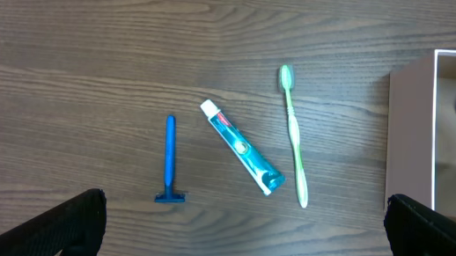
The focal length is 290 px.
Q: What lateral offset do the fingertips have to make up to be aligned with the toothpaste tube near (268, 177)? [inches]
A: 1.0 inches to the right
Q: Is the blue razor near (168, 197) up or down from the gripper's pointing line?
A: Down
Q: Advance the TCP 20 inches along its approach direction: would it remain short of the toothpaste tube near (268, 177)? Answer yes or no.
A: No
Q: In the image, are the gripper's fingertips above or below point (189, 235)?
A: Above
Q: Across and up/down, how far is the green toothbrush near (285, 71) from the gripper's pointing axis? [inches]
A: 1.9 inches to the right; 2.2 inches down
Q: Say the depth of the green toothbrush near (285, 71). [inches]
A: Around 14.8 inches
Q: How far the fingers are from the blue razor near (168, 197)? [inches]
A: Around 12.0 inches
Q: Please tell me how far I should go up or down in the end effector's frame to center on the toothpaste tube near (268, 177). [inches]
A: 7.0 inches down
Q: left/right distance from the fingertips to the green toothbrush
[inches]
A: 1.9 inches to the right
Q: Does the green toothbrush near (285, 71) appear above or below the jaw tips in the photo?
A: Above
